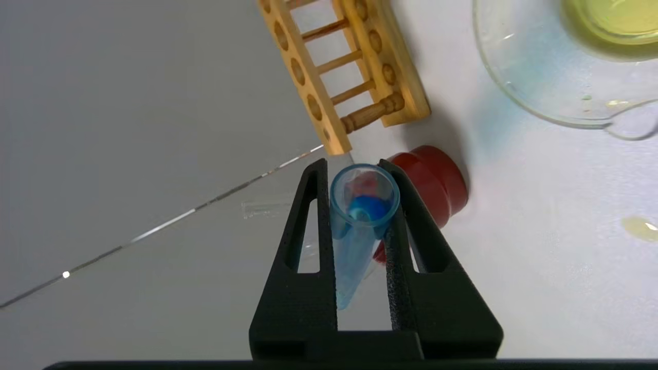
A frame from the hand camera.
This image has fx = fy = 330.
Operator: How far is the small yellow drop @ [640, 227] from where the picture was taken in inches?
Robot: approximately 6.8 inches
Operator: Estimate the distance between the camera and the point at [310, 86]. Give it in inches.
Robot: approximately 9.8 inches
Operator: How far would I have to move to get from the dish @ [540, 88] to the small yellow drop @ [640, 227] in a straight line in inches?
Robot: approximately 3.5 inches
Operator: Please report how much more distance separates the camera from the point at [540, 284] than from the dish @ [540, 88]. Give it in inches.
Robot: approximately 3.0 inches
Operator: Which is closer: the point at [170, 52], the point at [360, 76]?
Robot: the point at [360, 76]
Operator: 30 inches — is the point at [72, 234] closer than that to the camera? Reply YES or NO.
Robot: YES
